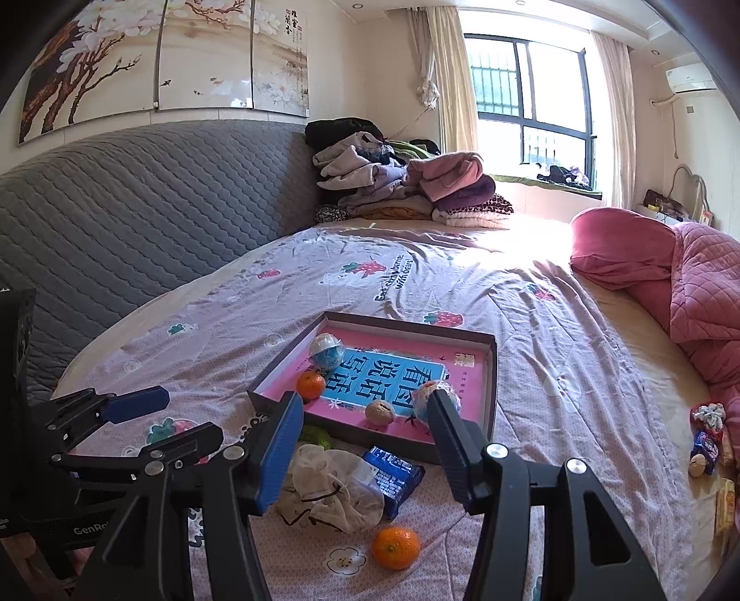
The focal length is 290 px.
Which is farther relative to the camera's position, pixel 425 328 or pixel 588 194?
pixel 588 194

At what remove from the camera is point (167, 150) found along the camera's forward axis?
0.618 metres

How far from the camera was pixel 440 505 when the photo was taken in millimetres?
223

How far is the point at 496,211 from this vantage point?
3.724ft

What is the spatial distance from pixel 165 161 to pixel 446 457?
102.5cm

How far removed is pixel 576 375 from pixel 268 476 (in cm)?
45.4

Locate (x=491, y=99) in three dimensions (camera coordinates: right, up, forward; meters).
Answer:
(1.445, 2.598, 2.285)

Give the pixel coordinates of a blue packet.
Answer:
(393, 472)

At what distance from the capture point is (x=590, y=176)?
219.5cm

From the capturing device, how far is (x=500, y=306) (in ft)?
1.772

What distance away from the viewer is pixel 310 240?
995 mm

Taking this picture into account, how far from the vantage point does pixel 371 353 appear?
0.443 meters

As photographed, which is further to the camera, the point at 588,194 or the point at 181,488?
the point at 588,194

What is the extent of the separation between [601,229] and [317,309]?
0.825 metres

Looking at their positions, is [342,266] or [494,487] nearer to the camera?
[494,487]

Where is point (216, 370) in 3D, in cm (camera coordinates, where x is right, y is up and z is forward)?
(-24.8, -7.7, 41.7)

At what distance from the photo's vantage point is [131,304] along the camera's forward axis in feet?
1.944

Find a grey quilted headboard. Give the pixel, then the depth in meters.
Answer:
(138, 207), 0.575 meters

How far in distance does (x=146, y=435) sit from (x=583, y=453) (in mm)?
562

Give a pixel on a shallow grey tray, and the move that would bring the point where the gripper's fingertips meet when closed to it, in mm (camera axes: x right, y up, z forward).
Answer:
[493,384], offset (160, -41, 203)

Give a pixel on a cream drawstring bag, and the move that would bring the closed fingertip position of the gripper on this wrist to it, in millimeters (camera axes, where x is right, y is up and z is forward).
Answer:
[332,490], offset (-29, -99, 72)
